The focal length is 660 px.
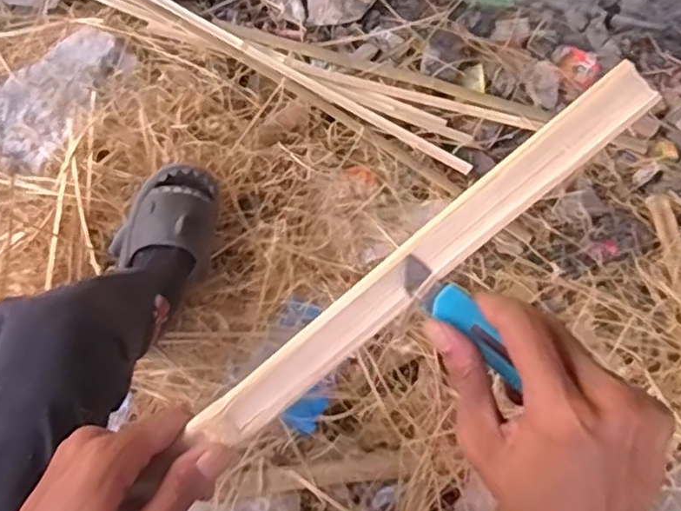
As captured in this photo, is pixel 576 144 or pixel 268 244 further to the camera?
pixel 268 244

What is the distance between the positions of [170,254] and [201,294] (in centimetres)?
12.0

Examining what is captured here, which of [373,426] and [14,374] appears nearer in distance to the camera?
[14,374]

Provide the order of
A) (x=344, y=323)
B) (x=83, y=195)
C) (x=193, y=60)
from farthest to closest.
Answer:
(x=193, y=60) → (x=83, y=195) → (x=344, y=323)

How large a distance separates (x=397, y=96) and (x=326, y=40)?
0.196 metres

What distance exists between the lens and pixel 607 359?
1074 millimetres

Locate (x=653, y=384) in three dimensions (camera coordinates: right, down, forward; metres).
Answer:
(0.461, 0.186, 1.064)

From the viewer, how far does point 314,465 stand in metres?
0.953

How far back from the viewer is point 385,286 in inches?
14.08

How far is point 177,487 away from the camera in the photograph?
0.350m

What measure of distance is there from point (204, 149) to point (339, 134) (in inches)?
10.17

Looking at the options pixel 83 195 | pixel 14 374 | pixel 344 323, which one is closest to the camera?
pixel 344 323

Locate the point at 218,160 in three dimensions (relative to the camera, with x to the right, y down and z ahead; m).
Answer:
(-0.199, -0.155, 1.049)

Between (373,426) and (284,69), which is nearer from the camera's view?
(373,426)

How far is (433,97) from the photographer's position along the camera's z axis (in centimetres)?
129.8

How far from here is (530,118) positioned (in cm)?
129.8

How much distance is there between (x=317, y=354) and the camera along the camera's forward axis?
0.362m

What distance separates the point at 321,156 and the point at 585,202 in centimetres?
48.0

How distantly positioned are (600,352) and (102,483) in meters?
0.903

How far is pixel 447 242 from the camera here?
356mm

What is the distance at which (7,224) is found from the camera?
938mm

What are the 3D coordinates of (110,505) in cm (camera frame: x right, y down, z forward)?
(-11.4, 12.2, 33.3)

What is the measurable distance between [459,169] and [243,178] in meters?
0.404
